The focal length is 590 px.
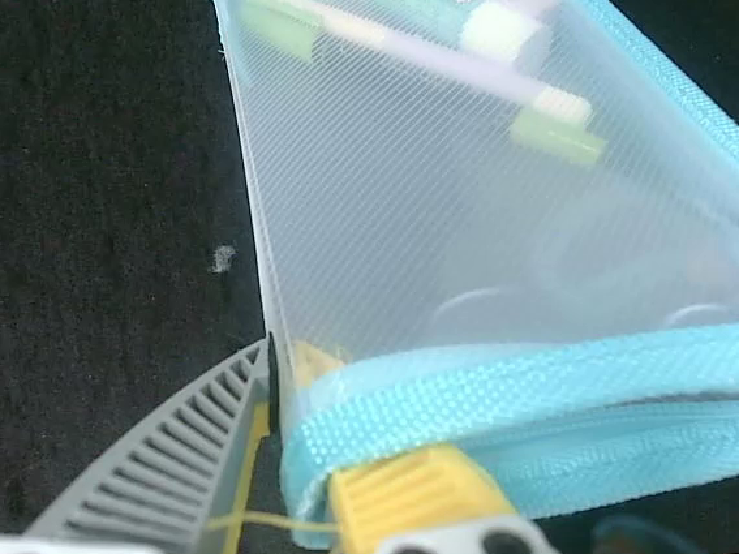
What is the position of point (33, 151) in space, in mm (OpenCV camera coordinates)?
(-157, -59, 273)

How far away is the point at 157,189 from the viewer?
0.888 ft

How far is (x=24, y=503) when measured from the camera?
0.893 ft

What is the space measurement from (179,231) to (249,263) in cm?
3.6

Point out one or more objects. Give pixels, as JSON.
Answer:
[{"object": "glue stick", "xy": [459, 1]}, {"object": "pouch wall", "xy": [459, 202]}]

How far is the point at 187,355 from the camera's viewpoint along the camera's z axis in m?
0.270

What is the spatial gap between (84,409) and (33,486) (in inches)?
1.73

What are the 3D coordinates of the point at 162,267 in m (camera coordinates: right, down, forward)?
(-0.096, -0.004, 0.270)

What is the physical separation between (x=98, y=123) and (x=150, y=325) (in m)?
0.097

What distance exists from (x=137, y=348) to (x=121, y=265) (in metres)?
0.039

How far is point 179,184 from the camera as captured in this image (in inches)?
10.64

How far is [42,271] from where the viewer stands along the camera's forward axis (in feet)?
0.896

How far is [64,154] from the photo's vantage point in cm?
27.3

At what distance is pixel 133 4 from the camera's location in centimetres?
27.3

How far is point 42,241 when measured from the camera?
273mm
